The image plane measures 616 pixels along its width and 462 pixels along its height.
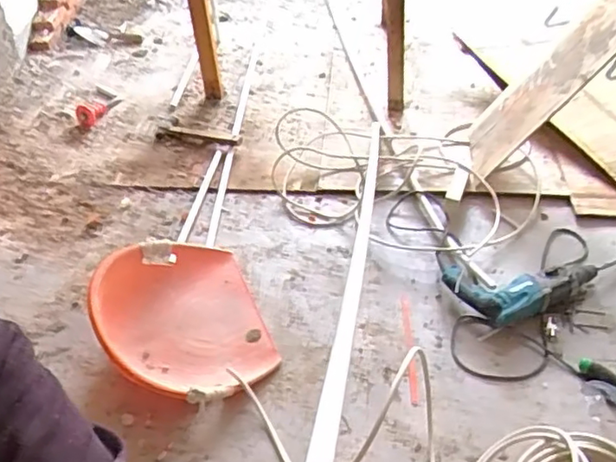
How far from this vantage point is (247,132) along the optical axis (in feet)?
7.162

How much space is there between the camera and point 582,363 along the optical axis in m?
1.428

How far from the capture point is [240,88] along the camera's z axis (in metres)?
2.398

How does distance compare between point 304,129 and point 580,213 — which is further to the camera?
point 304,129

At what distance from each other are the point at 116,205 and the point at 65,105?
66.0cm

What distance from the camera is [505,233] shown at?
1.762 meters

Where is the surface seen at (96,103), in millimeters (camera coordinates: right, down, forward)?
(-777, -469, 2288)

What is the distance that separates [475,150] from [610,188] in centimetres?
42.3

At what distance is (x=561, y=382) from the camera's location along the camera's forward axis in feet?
4.611

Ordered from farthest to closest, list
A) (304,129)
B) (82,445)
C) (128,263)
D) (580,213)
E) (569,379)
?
(304,129) > (580,213) > (128,263) > (569,379) > (82,445)

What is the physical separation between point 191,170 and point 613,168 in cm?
133.7

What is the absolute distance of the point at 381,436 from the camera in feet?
4.297

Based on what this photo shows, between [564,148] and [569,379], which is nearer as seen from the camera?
[569,379]

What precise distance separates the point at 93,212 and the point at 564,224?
1.412m

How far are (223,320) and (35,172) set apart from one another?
2.988 ft

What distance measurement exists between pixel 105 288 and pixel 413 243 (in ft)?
2.706

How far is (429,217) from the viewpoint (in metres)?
1.822

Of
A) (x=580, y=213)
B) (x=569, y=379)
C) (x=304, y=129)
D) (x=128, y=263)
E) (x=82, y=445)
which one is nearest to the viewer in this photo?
(x=82, y=445)

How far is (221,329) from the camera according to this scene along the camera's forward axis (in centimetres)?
151.7

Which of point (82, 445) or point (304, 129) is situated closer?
point (82, 445)

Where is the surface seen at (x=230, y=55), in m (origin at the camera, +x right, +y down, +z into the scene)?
(-0.316, -0.716, 2.528)

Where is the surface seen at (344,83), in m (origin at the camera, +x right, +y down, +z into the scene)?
(0.138, -0.551, 2.298)

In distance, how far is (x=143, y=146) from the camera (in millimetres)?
2109
